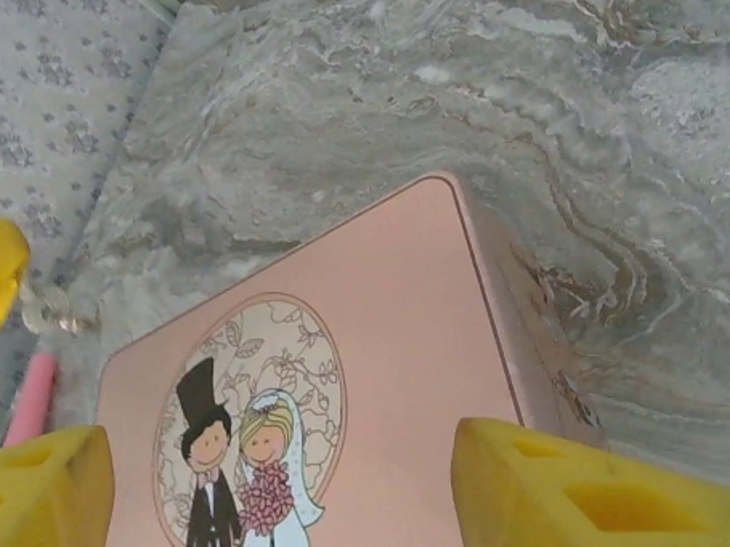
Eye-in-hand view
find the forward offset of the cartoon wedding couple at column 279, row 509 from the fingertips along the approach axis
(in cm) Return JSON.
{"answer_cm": 10.0}

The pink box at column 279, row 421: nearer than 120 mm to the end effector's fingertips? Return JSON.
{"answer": false}

